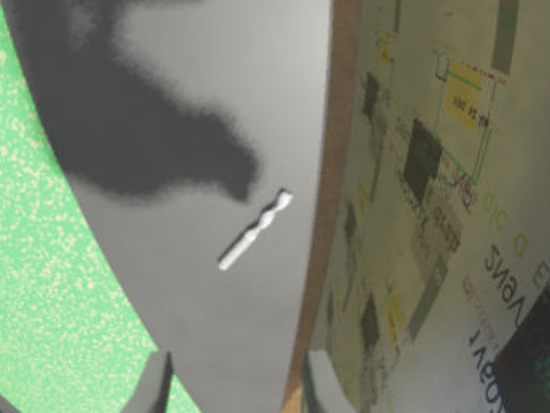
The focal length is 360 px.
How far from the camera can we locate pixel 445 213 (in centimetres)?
41.0

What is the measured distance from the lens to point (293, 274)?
0.229m

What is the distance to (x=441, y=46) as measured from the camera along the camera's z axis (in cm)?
40.9

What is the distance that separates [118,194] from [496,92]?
34.2cm

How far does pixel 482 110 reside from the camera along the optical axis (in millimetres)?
321

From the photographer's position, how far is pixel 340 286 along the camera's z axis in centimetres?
106.7

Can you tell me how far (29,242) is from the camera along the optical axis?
230 millimetres

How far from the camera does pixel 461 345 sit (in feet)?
1.076

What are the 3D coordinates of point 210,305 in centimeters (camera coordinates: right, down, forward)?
(-4.6, 7.3, 25.1)

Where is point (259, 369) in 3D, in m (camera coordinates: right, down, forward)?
(-0.011, 0.145, 0.294)

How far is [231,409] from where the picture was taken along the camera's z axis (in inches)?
13.55

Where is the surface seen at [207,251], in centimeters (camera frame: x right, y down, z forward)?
(-4.3, 2.9, 22.3)

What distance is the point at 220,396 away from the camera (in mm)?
329

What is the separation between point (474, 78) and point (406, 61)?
0.247 metres
